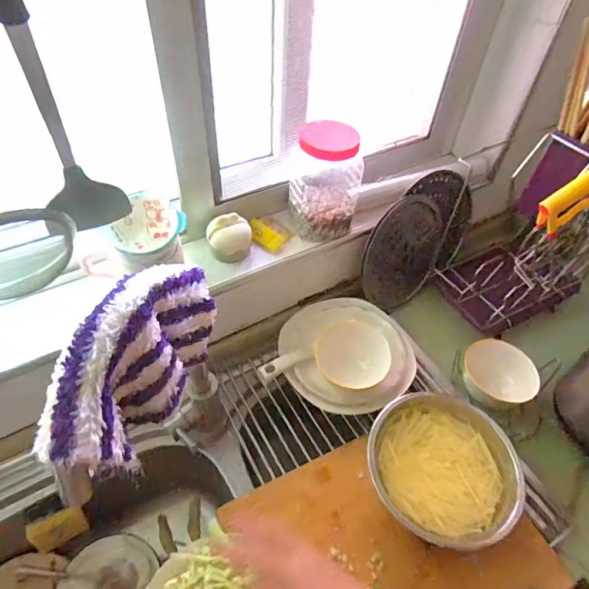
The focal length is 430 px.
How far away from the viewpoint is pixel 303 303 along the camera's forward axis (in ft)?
2.56

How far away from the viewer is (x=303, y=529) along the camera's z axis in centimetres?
54.9

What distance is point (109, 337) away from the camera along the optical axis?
0.32 m

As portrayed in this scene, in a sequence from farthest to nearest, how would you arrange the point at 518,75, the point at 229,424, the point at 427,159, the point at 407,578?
the point at 427,159
the point at 518,75
the point at 229,424
the point at 407,578

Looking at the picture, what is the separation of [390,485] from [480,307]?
0.38m

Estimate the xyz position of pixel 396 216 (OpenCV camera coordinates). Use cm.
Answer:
(18.2, -14.0, 77.1)

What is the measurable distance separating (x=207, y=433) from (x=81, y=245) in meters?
0.33

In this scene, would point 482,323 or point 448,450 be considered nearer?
point 448,450

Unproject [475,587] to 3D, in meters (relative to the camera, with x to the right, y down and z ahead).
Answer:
(0.215, 0.349, 0.518)

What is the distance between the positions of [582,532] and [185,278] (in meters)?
0.69

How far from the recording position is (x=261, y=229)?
0.70 meters

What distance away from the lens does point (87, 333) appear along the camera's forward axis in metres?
0.31

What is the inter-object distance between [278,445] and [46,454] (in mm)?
401

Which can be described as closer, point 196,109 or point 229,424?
point 196,109

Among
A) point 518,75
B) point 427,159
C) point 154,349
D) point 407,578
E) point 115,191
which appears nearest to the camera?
point 154,349

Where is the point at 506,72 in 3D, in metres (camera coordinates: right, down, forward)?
(0.368, -0.385, 0.745)

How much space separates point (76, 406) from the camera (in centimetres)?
29.6

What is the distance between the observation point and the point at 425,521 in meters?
0.53

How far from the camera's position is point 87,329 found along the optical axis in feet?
1.03

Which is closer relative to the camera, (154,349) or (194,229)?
(154,349)

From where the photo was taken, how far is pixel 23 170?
0.52 m

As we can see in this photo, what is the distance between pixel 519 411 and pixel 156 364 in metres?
0.61

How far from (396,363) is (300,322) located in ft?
0.57
